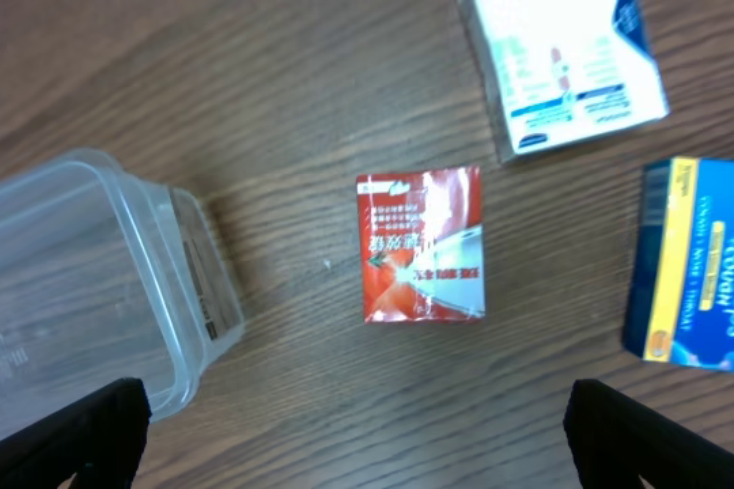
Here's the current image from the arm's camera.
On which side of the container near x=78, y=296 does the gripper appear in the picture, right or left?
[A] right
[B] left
A
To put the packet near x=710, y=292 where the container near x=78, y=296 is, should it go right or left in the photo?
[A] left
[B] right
A
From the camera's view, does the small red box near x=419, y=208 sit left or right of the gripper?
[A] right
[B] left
A
